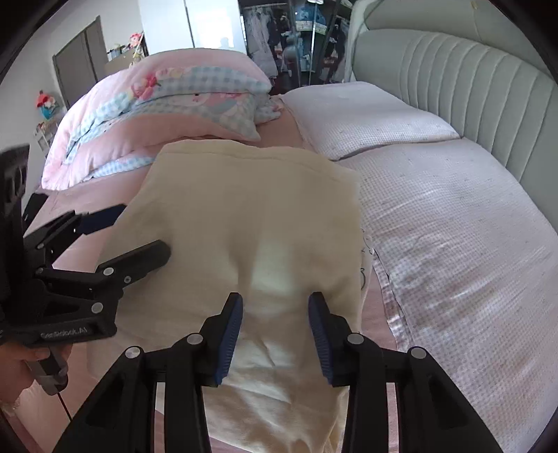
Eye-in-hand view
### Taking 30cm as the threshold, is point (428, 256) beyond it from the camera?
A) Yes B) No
B)

